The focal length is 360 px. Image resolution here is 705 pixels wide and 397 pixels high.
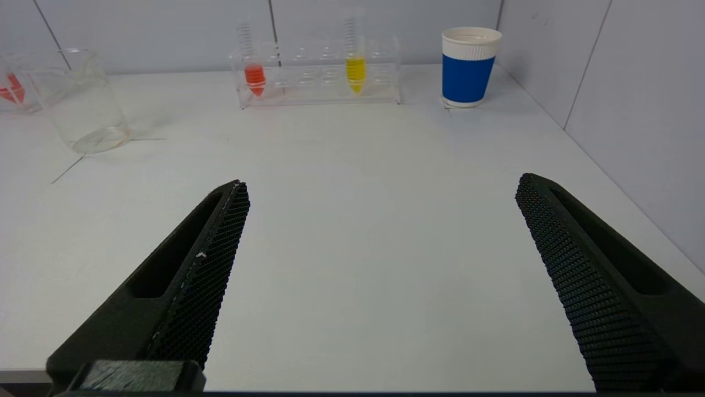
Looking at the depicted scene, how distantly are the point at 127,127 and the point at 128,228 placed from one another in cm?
20.8

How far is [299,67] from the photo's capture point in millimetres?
636

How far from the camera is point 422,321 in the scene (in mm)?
242

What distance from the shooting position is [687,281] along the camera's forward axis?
0.854ft

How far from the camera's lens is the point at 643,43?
314 millimetres

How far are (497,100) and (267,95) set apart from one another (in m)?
0.33

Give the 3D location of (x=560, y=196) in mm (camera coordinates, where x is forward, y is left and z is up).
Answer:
(104, -60, 2)

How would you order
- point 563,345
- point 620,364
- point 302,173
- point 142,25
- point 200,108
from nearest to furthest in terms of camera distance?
point 620,364, point 563,345, point 302,173, point 200,108, point 142,25

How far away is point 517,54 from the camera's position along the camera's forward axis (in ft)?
1.86

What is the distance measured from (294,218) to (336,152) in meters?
0.12

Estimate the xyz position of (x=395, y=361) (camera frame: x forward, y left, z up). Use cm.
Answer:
(22.0, -2.5, -9.8)

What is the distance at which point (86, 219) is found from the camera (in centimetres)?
33.8

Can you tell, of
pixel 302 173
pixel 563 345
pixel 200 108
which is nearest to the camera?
pixel 563 345

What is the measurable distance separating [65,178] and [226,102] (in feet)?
0.77

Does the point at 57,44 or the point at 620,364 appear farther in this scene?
the point at 57,44

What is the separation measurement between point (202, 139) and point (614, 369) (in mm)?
468

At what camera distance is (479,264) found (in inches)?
11.03

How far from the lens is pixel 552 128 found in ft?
1.47

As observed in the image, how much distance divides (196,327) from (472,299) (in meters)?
0.21

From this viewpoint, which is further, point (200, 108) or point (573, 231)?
point (200, 108)

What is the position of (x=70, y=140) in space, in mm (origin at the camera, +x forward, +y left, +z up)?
(427, 342, 75)

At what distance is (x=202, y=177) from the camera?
1.274ft

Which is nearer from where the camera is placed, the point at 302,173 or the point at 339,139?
the point at 302,173
